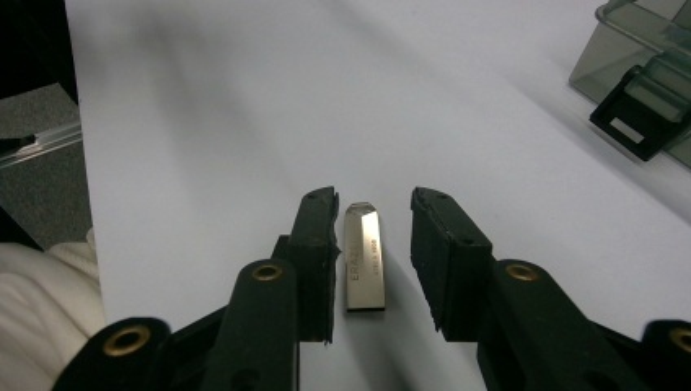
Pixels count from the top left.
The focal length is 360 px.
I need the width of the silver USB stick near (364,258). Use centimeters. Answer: 1.2 cm
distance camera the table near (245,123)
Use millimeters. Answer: 164 mm
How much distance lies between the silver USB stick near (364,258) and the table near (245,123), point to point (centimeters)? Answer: 8.8 cm
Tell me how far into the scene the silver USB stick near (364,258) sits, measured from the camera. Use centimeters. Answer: 11.9 cm
